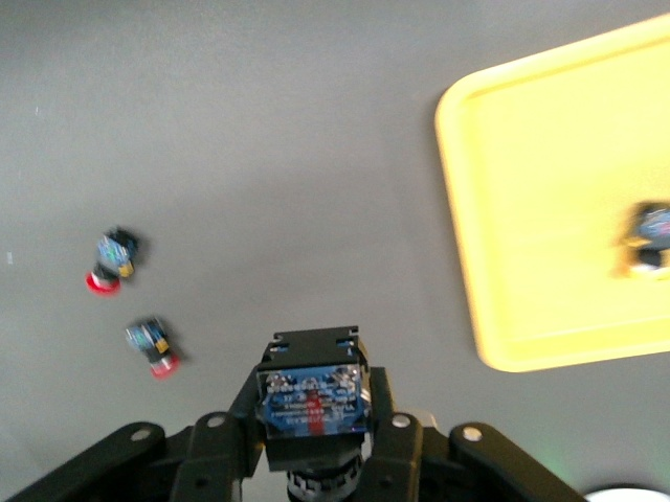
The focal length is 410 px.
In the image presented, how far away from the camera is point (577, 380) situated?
1.642ft

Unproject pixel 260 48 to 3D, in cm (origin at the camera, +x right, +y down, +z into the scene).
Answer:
(-7.3, -19.1, 37.6)

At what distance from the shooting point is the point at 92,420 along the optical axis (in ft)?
2.158

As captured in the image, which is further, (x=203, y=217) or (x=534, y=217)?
(x=203, y=217)

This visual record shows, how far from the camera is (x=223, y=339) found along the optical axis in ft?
1.779

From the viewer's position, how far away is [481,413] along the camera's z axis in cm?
54.4

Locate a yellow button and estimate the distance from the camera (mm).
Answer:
(313, 397), 123 mm

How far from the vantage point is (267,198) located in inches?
17.45

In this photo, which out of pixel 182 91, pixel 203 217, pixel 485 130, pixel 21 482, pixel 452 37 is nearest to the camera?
pixel 452 37

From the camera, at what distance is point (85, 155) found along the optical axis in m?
0.448

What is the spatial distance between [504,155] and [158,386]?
22.02 inches

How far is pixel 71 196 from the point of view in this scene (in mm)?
474

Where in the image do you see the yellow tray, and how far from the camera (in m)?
[503,209], 0.411 m

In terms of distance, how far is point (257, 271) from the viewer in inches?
19.18

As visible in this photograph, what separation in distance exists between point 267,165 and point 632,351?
447mm

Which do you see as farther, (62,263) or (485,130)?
(62,263)

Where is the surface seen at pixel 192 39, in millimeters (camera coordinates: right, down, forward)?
(-138, -202, 380)

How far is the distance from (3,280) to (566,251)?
70.7cm

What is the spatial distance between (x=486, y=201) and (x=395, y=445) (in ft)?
1.147
